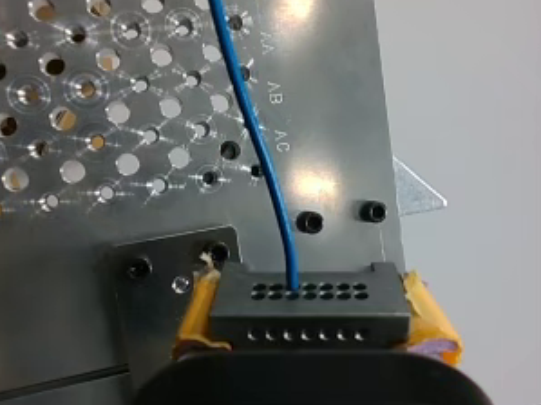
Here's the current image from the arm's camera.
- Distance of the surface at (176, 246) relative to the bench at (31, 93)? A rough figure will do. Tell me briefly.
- 8 cm
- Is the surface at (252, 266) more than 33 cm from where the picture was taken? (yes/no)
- No.
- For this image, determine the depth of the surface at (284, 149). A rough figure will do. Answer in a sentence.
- It's 23 cm away.
